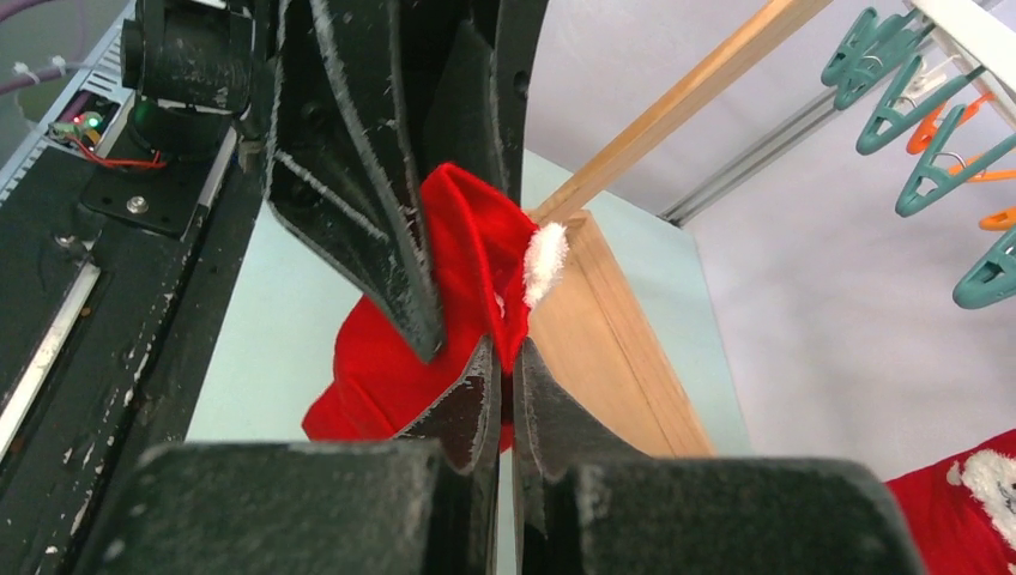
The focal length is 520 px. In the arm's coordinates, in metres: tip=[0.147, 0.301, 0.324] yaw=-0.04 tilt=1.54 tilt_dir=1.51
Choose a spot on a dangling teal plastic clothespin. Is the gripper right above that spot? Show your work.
Dangling teal plastic clothespin: pixel (915, 200)
Going straight down, the gripper lands at: (255, 533)
Error right in the picture ~ 0.221 m
Error up in the picture ~ 0.130 m
Picture right, in the arm's axes = (cos(yaw), sin(yaw)) = (cos(-0.04), sin(-0.04)) = (0.999, -0.040)
Picture up, in the arm's axes = (-sin(yaw), cos(yaw)) = (0.040, 0.999)
Move = error right * picture right + error up * picture up = 0.221 * (0.999, -0.040) + 0.130 * (0.040, 0.999) = (0.226, 0.121) m
New position = tip + move = (0.147, 0.301) + (0.226, 0.121) = (0.373, 0.422) m
Distance to move = sqrt(0.226**2 + 0.121**2) = 0.256 m
Lined up (within 0.02 m)? 0.256 >= 0.02, so no
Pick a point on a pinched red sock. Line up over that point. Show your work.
Pinched red sock: pixel (499, 256)
Going straight down, the gripper lands at: (255, 533)
Error right in the picture ~ -0.012 m, ignoring height (the point only appears right of the landing spot because of the viewpoint)
Error up in the picture ~ 0.019 m
Picture right, in the arm's axes = (cos(yaw), sin(yaw)) = (cos(-0.04), sin(-0.04)) = (0.999, -0.040)
Picture up, in the arm's axes = (-sin(yaw), cos(yaw)) = (0.040, 0.999)
Move = error right * picture right + error up * picture up = -0.012 * (0.999, -0.040) + 0.019 * (0.040, 0.999) = (-0.011, 0.019) m
New position = tip + move = (0.147, 0.301) + (-0.011, 0.019) = (0.136, 0.320) m
Distance to move = sqrt((-0.011)**2 + 0.019**2) = 0.022 m
Lined up before moving (within 0.02 m)? 0.022 >= 0.02, so no
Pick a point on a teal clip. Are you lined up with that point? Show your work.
Teal clip: pixel (985, 286)
Going straight down, the gripper lands at: (255, 533)
Error right in the picture ~ 0.213 m
Error up in the picture ~ 0.065 m
Picture right, in the arm's axes = (cos(yaw), sin(yaw)) = (cos(-0.04), sin(-0.04)) = (0.999, -0.040)
Picture up, in the arm's axes = (-sin(yaw), cos(yaw)) = (0.040, 0.999)
Move = error right * picture right + error up * picture up = 0.213 * (0.999, -0.040) + 0.065 * (0.040, 0.999) = (0.215, 0.056) m
New position = tip + move = (0.147, 0.301) + (0.215, 0.056) = (0.362, 0.357) m
Distance to move = sqrt(0.215**2 + 0.056**2) = 0.222 m
Lined up (within 0.02 m)? 0.222 >= 0.02, so no
